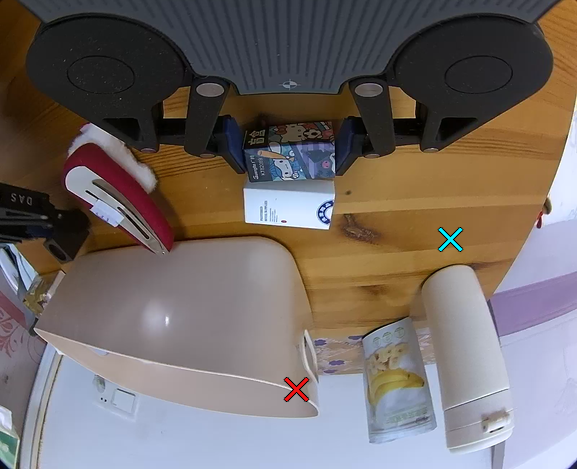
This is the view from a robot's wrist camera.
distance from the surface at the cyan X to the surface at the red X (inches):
7.1
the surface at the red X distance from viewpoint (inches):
5.6
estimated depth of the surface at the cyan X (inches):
8.3
